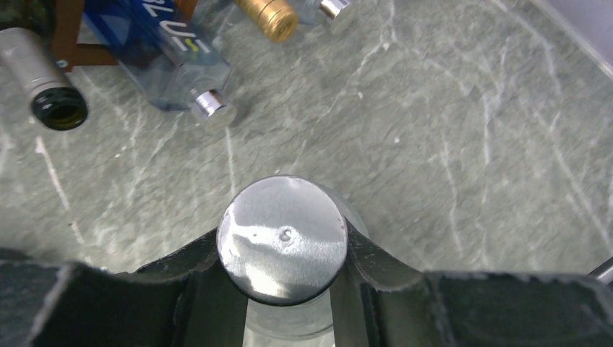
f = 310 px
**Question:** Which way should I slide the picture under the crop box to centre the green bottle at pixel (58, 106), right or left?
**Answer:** right

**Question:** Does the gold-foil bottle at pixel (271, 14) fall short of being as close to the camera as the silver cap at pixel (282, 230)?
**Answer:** yes

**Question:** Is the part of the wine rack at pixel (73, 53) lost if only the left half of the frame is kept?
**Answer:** no

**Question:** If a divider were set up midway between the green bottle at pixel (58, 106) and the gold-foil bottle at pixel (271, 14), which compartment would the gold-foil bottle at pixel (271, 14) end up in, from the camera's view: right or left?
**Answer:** right

